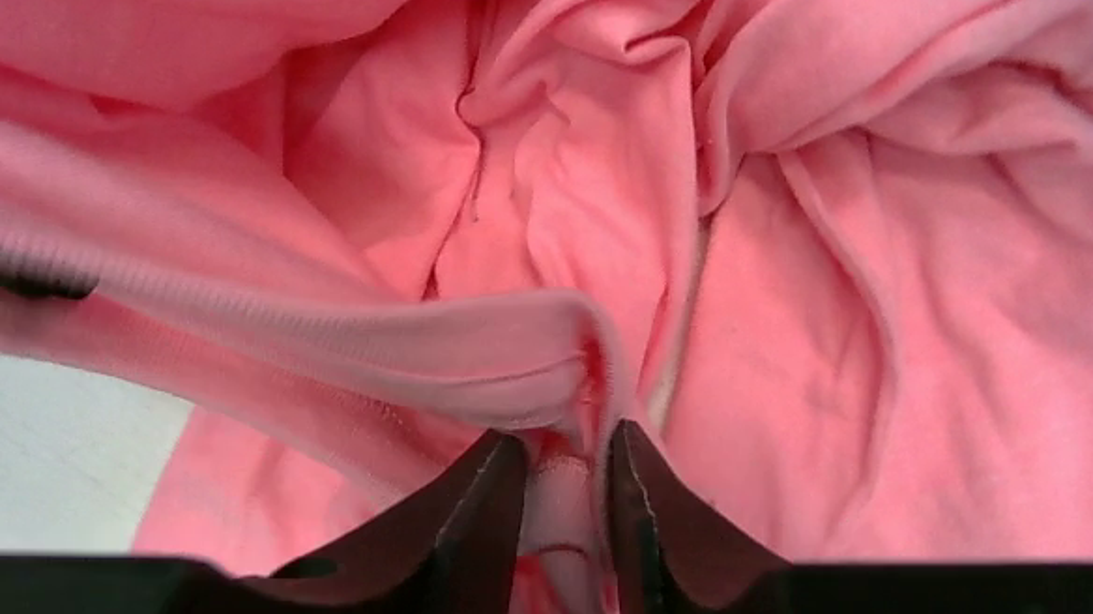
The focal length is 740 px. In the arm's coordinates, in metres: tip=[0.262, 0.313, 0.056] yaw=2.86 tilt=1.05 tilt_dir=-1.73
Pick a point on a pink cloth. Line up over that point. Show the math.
Pink cloth: at (302, 120)
Spot straight below the gripper: (568, 438)
Error right in the image ≈ -0.078 m
Error up in the image ≈ 0.085 m
Image right, in the arm's axes = (cos(yaw), sin(yaw)) = (cos(2.86), sin(2.86)) = (-0.961, 0.278)
Image up, in the arm's axes = (-sin(yaw), cos(yaw)) = (-0.278, -0.961)
Move = error right * image right + error up * image up = -0.078 * (-0.961, 0.278) + 0.085 * (-0.278, -0.961) = (0.051, -0.103) m
Target = tip + move = (0.262, 0.313) + (0.051, -0.103) = (0.313, 0.210) m
Length of the move = sqrt(0.051^2 + (-0.103)^2) = 0.115 m
Lined up to begin with (within 0.02 m)? 0.115 >= 0.02, so no
